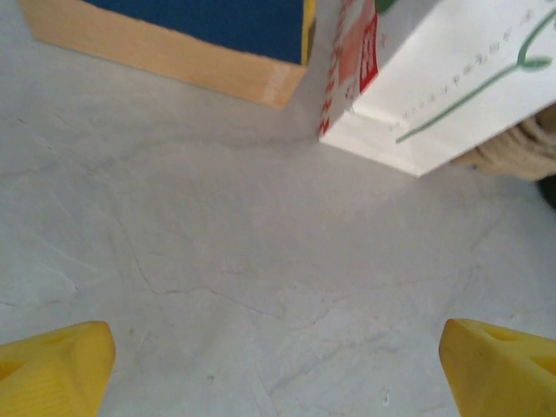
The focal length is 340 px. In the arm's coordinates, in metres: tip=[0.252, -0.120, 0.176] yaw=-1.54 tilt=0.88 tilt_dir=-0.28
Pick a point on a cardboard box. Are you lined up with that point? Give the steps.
Cardboard box: pixel (82, 26)
Going straight down, the gripper lands at: (193, 341)
Offset right in the picture ≈ -0.100 m
Offset up in the picture ≈ 0.208 m
Picture right, in the arm's axes = (cos(yaw), sin(yaw)) = (cos(-1.54), sin(-1.54)) = (0.031, -1.000)
Picture up, in the arm's axes = (-sin(yaw), cos(yaw)) = (1.000, 0.031)
Move = offset right × picture right + offset up × picture up = -0.100 × (0.031, -1.000) + 0.208 × (1.000, 0.031) = (0.205, 0.106) m
Goal = tip + move = (0.252, -0.120) + (0.205, 0.106) = (0.457, -0.014) m
Length of the move = √(0.205² + 0.106²) = 0.231 m
Lined up (within 0.02 m)? 0.231 ≥ 0.02, so no
